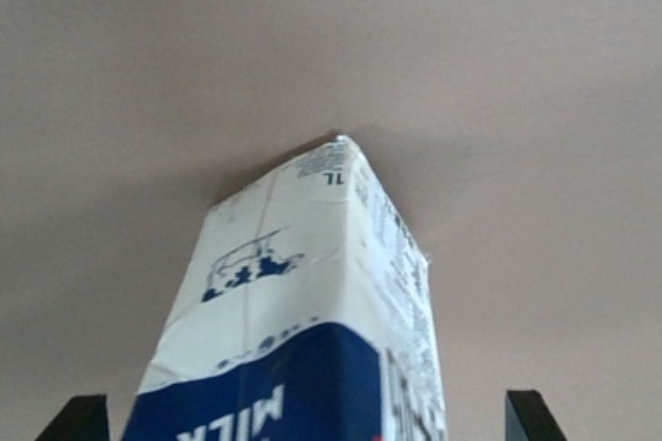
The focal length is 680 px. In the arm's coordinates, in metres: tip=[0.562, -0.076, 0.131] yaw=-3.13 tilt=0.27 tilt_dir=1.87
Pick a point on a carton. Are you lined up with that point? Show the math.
Carton: pixel (294, 417)
Where the gripper would land: (297, 185)
Gap right in the image ≈ -0.003 m
Gap up in the image ≈ 0.016 m (measured in the arm's xy plane; from this camera angle, the point appears below the landing spot)
Image right, in the arm's axes = (cos(yaw), sin(yaw)) = (cos(-3.13), sin(-3.13)) = (-1.000, -0.012)
Image up, in the arm's axes = (-sin(yaw), cos(yaw)) = (0.012, -1.000)
Move = gap right × image right + gap up × image up = -0.003 × (-1.000, -0.012) + 0.016 × (0.012, -1.000) = (0.003, -0.016) m
Target = tip + move = (0.562, -0.076) + (0.003, -0.016) = (0.565, -0.092) m
Length of the move = √(0.003² + (-0.016)²) = 0.016 m
Lined up (within 0.02 m)? 0.016 < 0.02, so yes
